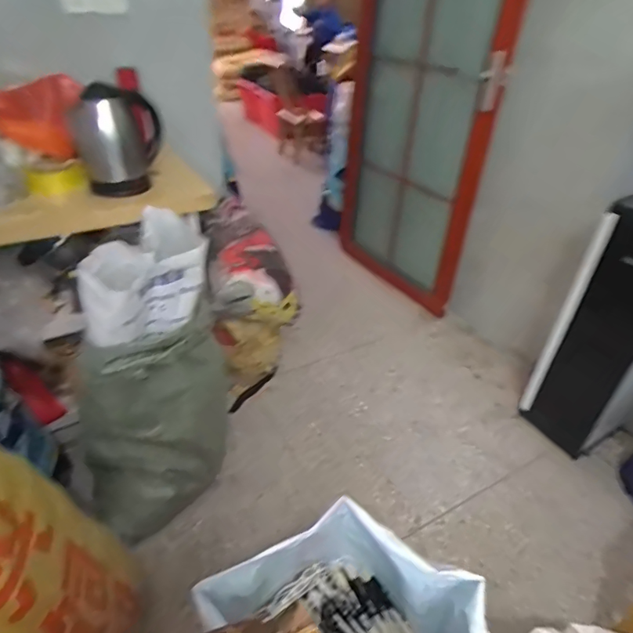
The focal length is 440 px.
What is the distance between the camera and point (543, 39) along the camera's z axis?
52.88 inches

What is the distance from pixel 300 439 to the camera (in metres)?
1.495

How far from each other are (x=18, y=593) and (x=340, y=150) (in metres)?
2.441

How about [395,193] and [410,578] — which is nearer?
[410,578]

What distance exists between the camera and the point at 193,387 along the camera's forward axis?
41.48 inches

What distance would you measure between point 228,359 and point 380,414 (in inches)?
23.21

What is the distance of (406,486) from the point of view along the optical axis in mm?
1379

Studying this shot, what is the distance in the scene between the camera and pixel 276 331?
170.6cm

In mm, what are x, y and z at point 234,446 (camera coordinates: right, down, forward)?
(-265, 422, 1435)

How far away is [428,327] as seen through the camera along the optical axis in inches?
80.25

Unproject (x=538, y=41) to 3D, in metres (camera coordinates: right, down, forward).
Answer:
(0.676, -0.839, 1.351)

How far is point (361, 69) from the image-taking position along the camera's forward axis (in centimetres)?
205.0

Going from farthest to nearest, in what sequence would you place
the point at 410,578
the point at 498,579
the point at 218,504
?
1. the point at 218,504
2. the point at 498,579
3. the point at 410,578

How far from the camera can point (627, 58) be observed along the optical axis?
49.73 inches

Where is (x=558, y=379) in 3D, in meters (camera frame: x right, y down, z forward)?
(0.782, 0.203, 1.430)

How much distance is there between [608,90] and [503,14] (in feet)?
1.294

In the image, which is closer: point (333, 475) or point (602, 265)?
point (602, 265)

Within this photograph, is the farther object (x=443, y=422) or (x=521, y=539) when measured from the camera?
(x=443, y=422)

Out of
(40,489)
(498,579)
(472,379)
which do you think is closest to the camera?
(40,489)

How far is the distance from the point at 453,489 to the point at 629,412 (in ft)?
2.187

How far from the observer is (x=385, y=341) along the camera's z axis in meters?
1.966

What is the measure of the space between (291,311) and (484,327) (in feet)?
2.996

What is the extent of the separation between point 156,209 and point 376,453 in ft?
3.309
